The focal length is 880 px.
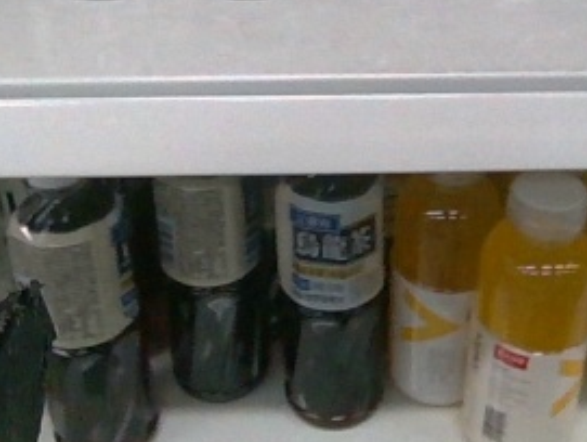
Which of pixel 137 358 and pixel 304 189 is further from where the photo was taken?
pixel 137 358

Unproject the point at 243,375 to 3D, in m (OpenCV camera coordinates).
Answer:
(-0.032, 0.098, 0.574)

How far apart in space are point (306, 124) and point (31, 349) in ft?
0.726

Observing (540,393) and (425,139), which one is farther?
(540,393)

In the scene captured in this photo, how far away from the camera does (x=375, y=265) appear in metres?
0.496

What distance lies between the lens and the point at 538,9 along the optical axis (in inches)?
14.04

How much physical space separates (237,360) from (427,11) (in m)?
0.287

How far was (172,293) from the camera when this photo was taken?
1.768ft

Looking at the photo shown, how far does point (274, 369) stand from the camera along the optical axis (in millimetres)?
602

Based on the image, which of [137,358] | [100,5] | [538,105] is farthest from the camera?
[137,358]

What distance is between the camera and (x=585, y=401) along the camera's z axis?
0.569 meters

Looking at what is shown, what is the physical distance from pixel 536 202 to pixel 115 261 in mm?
222

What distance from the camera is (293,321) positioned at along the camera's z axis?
1.718ft

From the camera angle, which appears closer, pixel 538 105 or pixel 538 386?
pixel 538 105

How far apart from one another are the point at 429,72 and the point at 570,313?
204 mm

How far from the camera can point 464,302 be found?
1.683 feet

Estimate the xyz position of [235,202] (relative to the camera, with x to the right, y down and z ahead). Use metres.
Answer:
(-0.033, -0.011, 0.498)

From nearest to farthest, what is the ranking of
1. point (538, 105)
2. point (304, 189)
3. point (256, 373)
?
point (538, 105), point (304, 189), point (256, 373)

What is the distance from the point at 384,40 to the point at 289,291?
0.212 m

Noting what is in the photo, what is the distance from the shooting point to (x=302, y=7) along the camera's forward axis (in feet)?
1.198

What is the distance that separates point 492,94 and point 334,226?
0.176m

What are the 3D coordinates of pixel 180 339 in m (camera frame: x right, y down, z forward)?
(-0.070, 0.073, 0.558)

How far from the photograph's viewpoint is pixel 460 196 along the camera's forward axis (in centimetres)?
49.1
